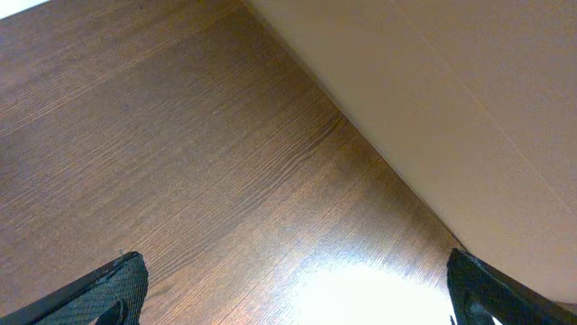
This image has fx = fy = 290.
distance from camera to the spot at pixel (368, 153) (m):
0.51
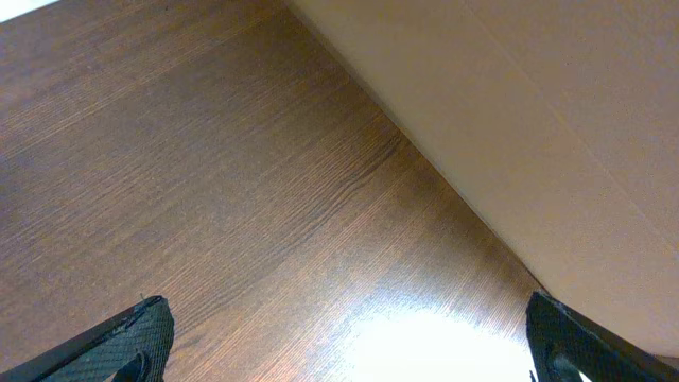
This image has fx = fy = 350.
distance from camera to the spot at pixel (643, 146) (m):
0.31
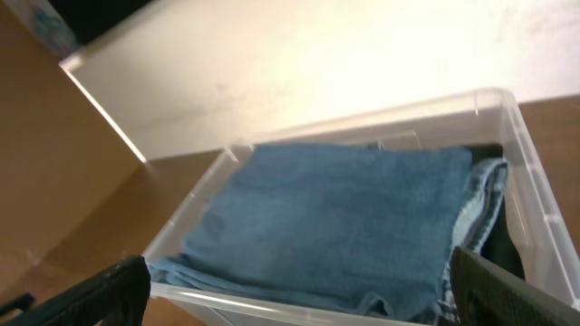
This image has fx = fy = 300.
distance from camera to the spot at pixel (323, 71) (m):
0.59
